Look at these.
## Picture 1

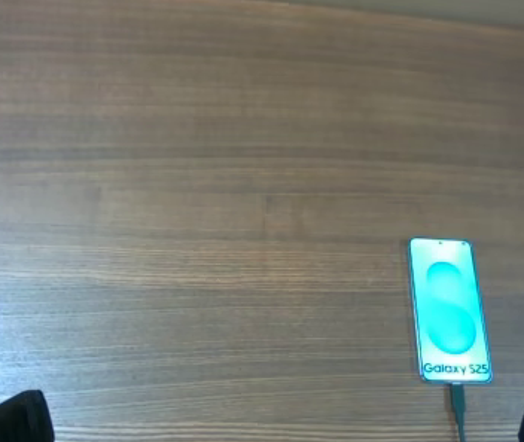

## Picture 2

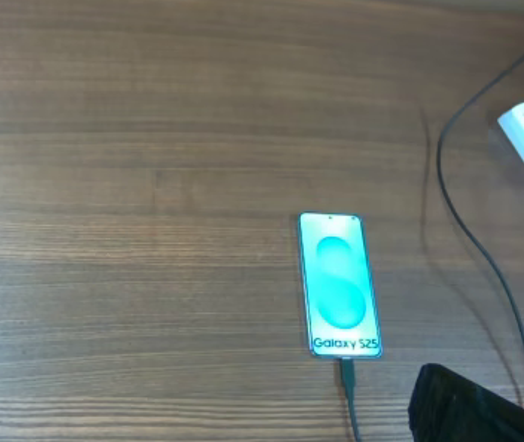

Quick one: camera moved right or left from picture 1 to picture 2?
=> right
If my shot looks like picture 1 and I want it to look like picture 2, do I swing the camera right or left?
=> right
